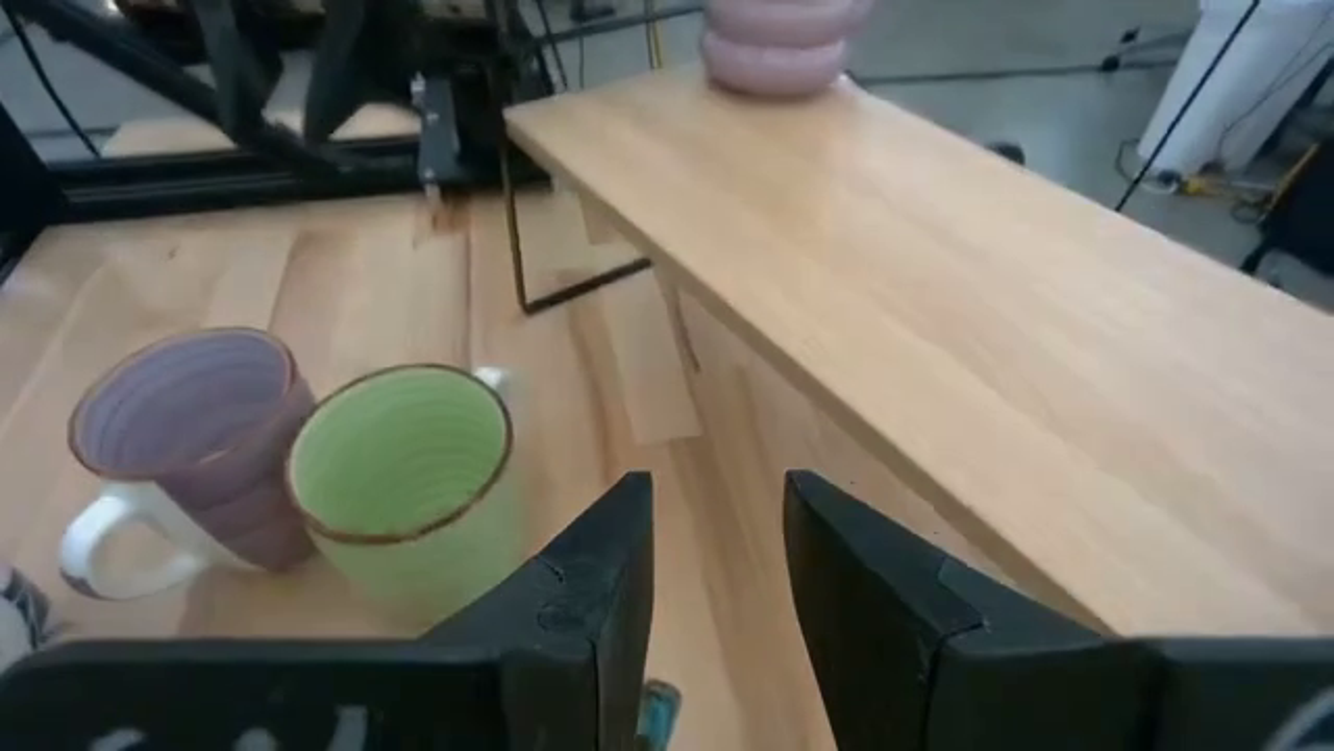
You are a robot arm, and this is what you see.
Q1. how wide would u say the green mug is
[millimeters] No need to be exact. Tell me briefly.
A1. About 80 millimeters.

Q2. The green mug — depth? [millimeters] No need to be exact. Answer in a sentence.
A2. I'd estimate 311 millimeters.

